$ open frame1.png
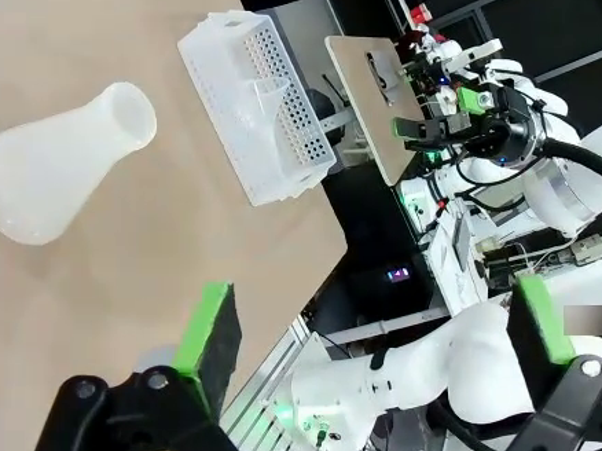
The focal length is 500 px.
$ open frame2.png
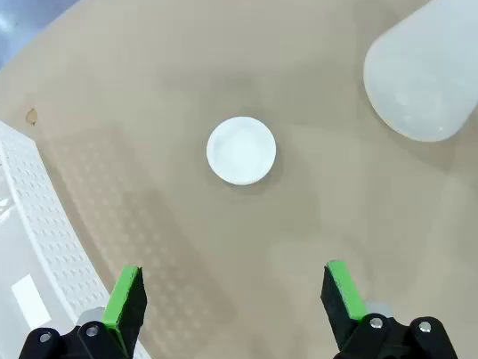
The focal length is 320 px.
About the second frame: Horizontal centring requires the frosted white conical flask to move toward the left.
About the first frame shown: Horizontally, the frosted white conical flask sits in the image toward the left.
